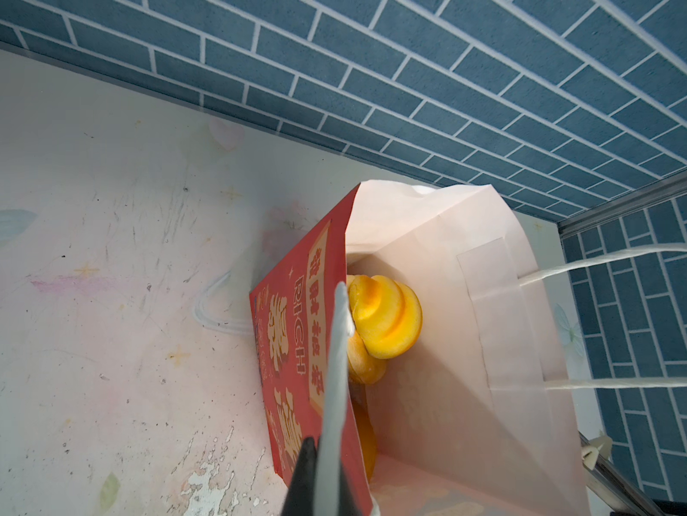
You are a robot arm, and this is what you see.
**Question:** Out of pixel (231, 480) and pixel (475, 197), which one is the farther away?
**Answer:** That's pixel (231, 480).

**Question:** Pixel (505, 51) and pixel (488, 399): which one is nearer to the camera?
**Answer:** It looks like pixel (488, 399) is nearer.

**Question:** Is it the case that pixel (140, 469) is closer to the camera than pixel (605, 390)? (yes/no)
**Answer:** Yes

